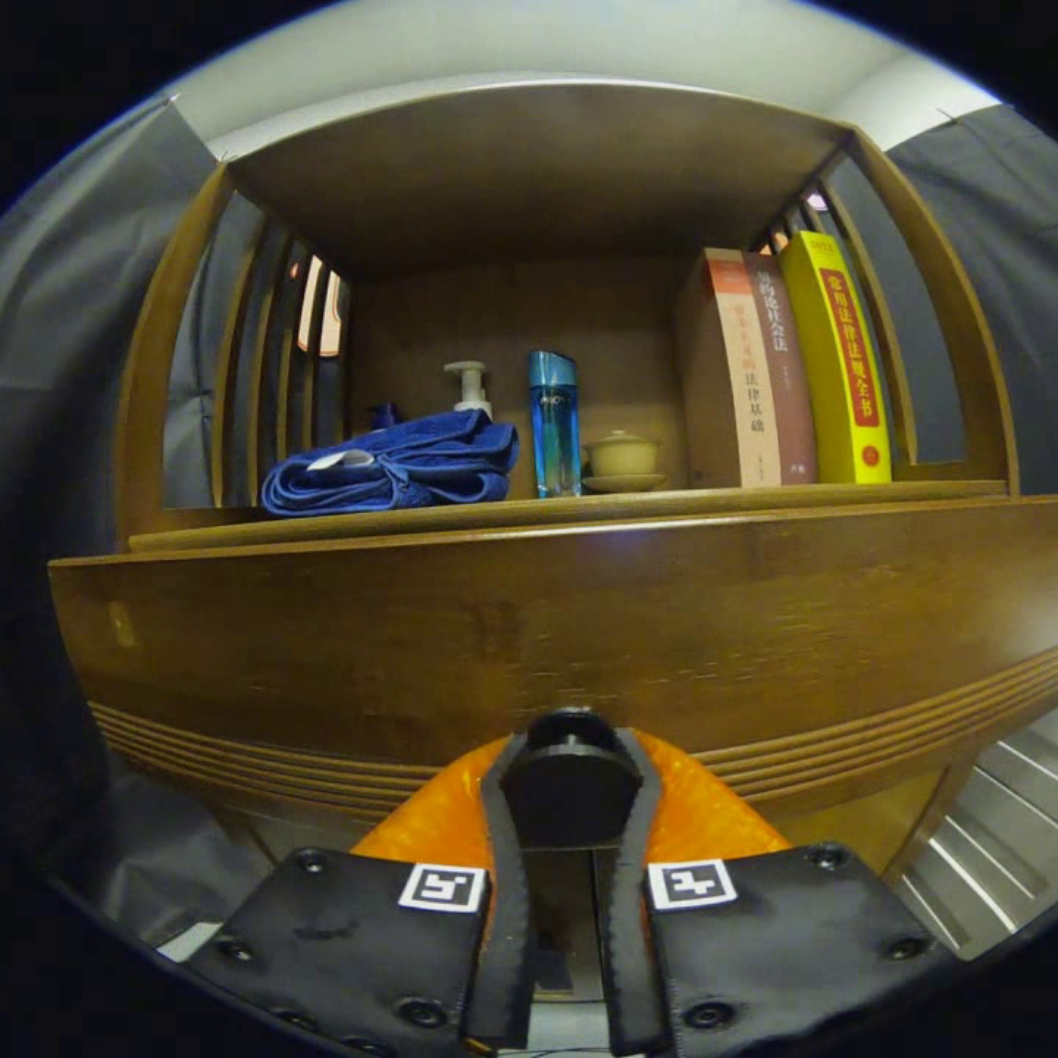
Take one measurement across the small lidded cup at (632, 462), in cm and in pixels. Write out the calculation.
Real size ~ 8.1 cm
Edges: (587, 462), (659, 462)
Size in the image = 659 - 587 = 72 px
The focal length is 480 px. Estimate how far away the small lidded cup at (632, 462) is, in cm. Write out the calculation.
Distance = focal length * real size / size in the image = 480 * 8.1 / 72 = 54.0 cm
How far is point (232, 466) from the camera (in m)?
0.359
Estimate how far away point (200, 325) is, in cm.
82.3
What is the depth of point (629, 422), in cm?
60.4
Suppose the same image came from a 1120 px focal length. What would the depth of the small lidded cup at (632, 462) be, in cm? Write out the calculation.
Distance = focal length * real size / size in the image = 1120 * 8.1 / 72 = 126.0 cm
